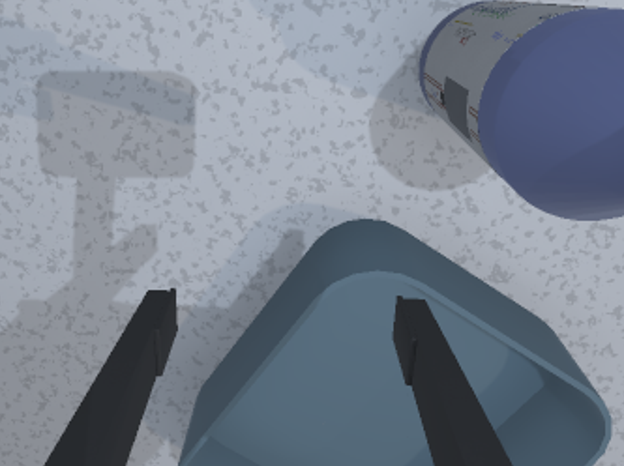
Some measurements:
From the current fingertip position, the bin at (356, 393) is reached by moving 47 millimetres to the right, 164 millimetres down and 145 millimetres forward.
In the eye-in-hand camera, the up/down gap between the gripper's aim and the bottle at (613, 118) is 63 millimetres up.
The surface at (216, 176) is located 157 millimetres from the end effector's fingertips.
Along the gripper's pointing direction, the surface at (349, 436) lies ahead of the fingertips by 146 millimetres.
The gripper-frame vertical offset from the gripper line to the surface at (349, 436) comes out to 202 millimetres down.
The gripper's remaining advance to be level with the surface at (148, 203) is 152 millimetres.
